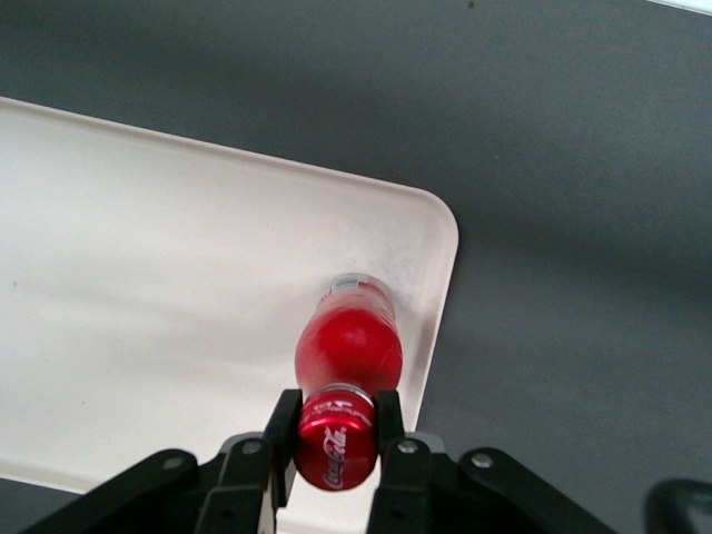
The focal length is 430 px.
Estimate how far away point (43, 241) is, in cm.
31.2
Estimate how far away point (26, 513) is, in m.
0.321
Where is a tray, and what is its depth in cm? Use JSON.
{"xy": [169, 261], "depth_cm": 31.3}
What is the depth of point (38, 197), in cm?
31.0
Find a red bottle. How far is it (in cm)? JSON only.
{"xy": [349, 355], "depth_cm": 17.6}
